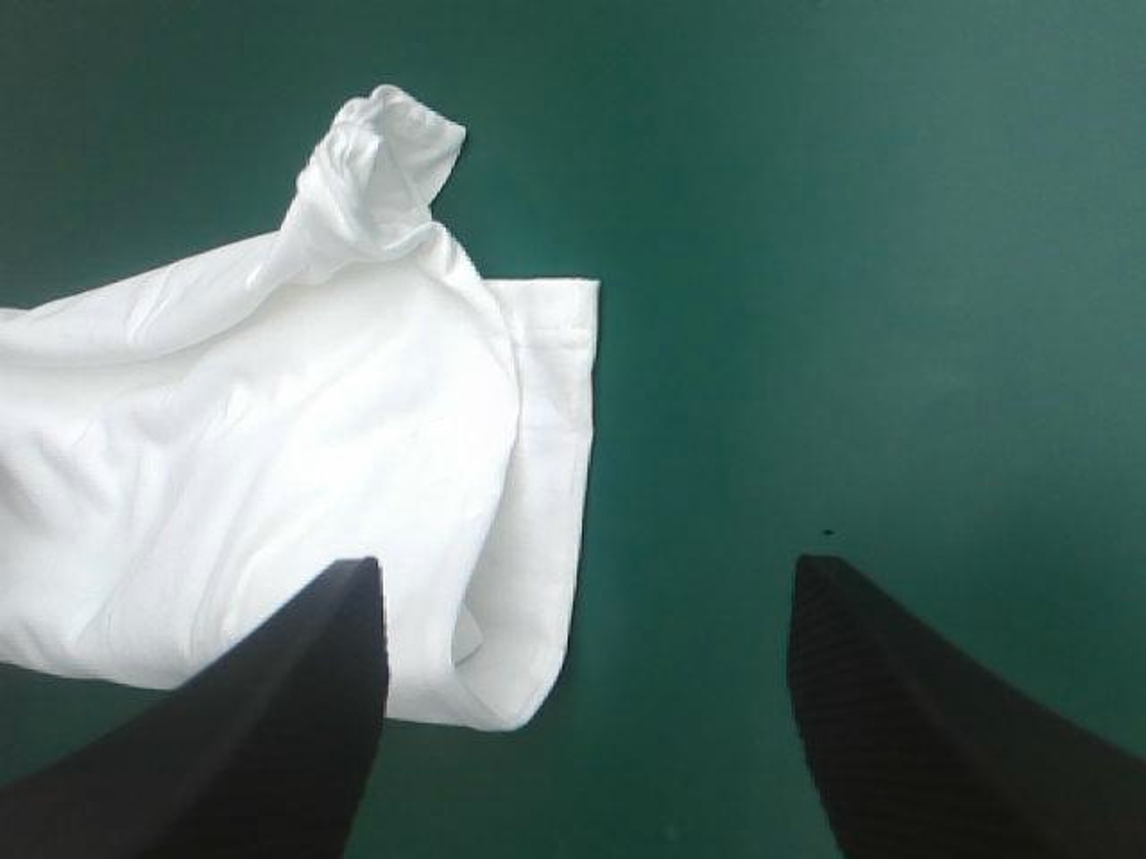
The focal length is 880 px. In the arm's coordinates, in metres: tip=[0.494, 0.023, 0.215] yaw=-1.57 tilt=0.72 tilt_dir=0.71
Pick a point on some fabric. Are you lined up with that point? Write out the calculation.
Fabric: pixel (269, 407)
Going straight down, the gripper lands at: (818, 583)
Gap right in the picture ≈ -0.192 m
Gap up in the picture ≈ 0.054 m
Picture right, in the arm's axes = (cos(yaw), sin(yaw)) = (cos(-1.57), sin(-1.57)) = (0.001, -1.000)
Picture up, in the arm's axes = (-sin(yaw), cos(yaw)) = (1.000, 0.001)
Move = gap right × picture right + gap up × picture up = -0.192 × (0.001, -1.000) + 0.054 × (1.000, 0.001) = (0.054, 0.192) m
Goal = tip + move = (0.494, 0.023) + (0.054, 0.192) = (0.548, 0.215) m
Distance to move = √(0.054² + 0.192²) = 0.199 m
Lined up (within 0.02 m)? 0.199 ≥ 0.02, so no
